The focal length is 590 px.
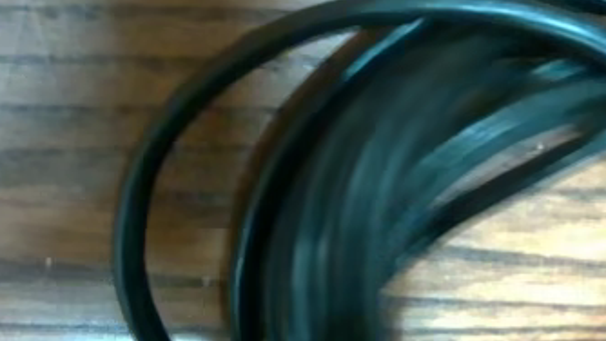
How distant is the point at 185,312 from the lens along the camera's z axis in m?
0.103

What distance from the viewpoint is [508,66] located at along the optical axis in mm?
92

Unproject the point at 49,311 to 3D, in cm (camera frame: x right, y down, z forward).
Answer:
(-4.1, 2.3, 10.1)

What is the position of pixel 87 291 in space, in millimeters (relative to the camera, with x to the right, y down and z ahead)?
(-35, 20, 101)

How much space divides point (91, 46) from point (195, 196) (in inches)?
1.07

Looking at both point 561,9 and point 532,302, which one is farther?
point 532,302

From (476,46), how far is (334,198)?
3.3cm

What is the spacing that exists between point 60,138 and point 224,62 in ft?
0.089

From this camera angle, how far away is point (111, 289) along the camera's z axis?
0.101 metres

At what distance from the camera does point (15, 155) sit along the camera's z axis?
9.4cm

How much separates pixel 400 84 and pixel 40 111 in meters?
0.054

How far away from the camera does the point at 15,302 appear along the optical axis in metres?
0.100

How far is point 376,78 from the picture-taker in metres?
0.092

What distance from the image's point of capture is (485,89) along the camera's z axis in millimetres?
93

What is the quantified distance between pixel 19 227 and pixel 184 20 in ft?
0.135

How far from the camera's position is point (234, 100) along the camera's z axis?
0.094 metres

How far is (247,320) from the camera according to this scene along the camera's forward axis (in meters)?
0.100

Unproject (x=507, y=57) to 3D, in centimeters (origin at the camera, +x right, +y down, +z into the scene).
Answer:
(3.3, -1.8, 9.2)

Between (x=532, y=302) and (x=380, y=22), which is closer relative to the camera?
(x=380, y=22)
